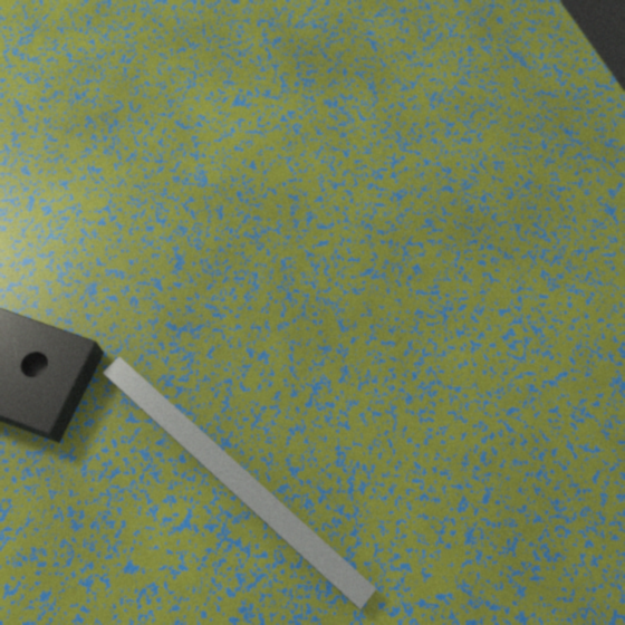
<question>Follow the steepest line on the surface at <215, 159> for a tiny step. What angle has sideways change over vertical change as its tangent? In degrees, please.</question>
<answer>90</answer>
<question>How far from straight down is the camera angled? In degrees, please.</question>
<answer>23</answer>
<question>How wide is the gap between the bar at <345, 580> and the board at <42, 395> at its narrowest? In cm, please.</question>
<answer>0.5</answer>
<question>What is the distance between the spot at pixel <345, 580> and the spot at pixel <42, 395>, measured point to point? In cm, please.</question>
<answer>12.8</answer>
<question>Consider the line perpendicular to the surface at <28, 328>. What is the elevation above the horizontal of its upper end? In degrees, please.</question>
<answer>90</answer>
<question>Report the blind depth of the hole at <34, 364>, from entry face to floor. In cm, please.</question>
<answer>0.6</answer>
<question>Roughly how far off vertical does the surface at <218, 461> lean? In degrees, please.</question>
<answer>90</answer>
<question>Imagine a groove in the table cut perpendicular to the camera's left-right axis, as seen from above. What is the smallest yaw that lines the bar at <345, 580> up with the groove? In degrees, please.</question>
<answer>48</answer>
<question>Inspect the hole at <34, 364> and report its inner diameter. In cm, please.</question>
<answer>1.0</answer>
